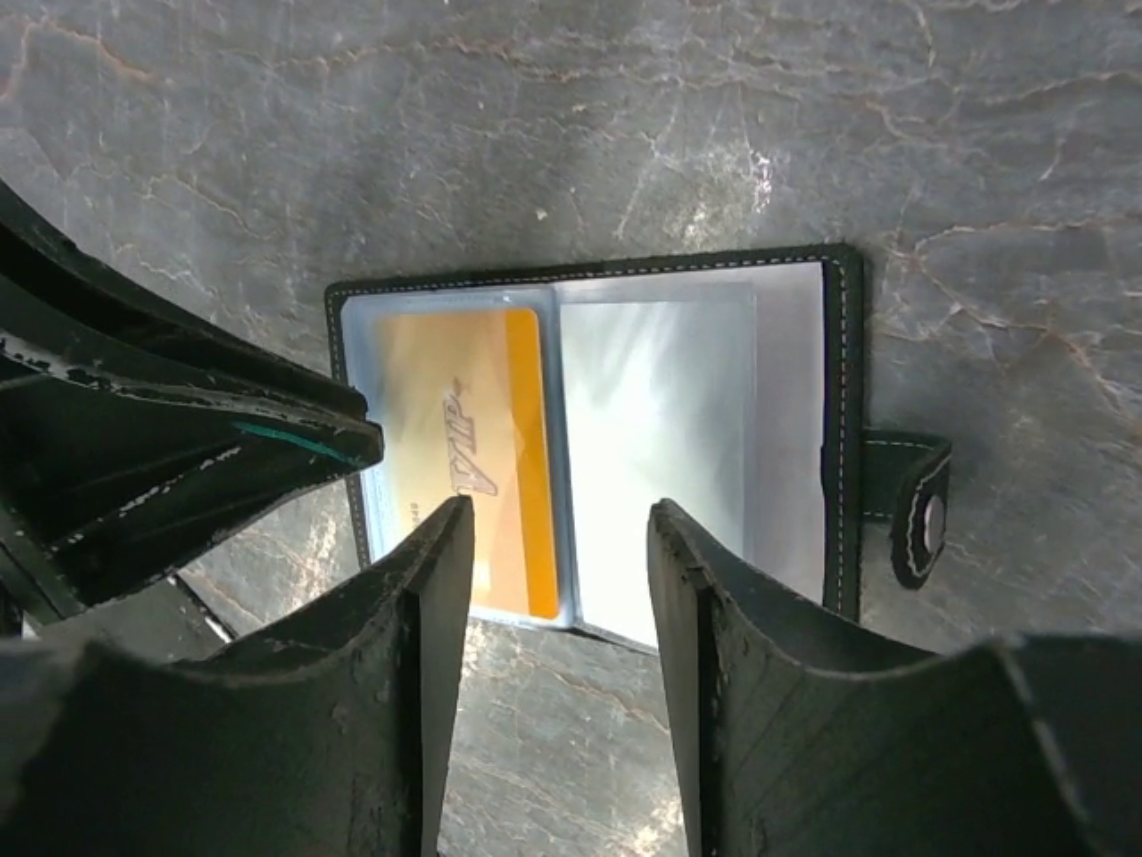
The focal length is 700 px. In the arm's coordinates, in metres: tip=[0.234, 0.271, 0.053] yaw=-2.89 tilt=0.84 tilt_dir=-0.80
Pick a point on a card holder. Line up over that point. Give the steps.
Card holder: at (700, 379)
Spot straight below the gripper: (620, 479)
Error right in the image: about 0.021 m
Error up in the image: about 0.026 m
Image right, in the arm's axes = (cos(yaw), sin(yaw)) = (cos(-2.89), sin(-2.89)) = (-0.969, -0.249)
Image up, in the arm's axes = (-sin(yaw), cos(yaw)) = (0.249, -0.969)
Move = error right * image right + error up * image up = 0.021 * (-0.969, -0.249) + 0.026 * (0.249, -0.969) = (-0.014, -0.030) m
Goal = tip + move = (0.234, 0.271) + (-0.014, -0.030) = (0.220, 0.241) m
Distance to move = sqrt((-0.014)^2 + (-0.030)^2) = 0.033 m
Lined up to begin with (within 0.02 m)? 0.033 >= 0.02, so no
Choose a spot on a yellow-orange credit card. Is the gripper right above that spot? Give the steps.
Yellow-orange credit card: at (461, 374)
Spot straight below the gripper: (620, 479)
Error right in the image: about -0.046 m
Error up in the image: about 0.024 m
Image right, in the arm's axes = (cos(yaw), sin(yaw)) = (cos(-2.89), sin(-2.89)) = (-0.969, -0.249)
Image up, in the arm's axes = (-sin(yaw), cos(yaw)) = (0.249, -0.969)
Move = error right * image right + error up * image up = -0.046 * (-0.969, -0.249) + 0.024 * (0.249, -0.969) = (0.051, -0.012) m
Goal = tip + move = (0.234, 0.271) + (0.051, -0.012) = (0.285, 0.259) m
Distance to move = sqrt(0.051^2 + (-0.012)^2) = 0.052 m
Lined up (within 0.02 m)? 0.052 >= 0.02, so no
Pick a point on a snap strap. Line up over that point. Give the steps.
Snap strap: at (905, 465)
Spot straight below the gripper: (620, 479)
Error right in the image: about 0.065 m
Error up in the image: about 0.009 m
Image right, in the arm's axes = (cos(yaw), sin(yaw)) = (cos(-2.89), sin(-2.89)) = (-0.969, -0.249)
Image up, in the arm's axes = (-sin(yaw), cos(yaw)) = (0.249, -0.969)
Move = error right * image right + error up * image up = 0.065 * (-0.969, -0.249) + 0.009 * (0.249, -0.969) = (-0.061, -0.025) m
Goal = tip + move = (0.234, 0.271) + (-0.061, -0.025) = (0.173, 0.246) m
Distance to move = sqrt((-0.061)^2 + (-0.025)^2) = 0.066 m
Lined up to begin with (within 0.02 m)? 0.066 >= 0.02, so no
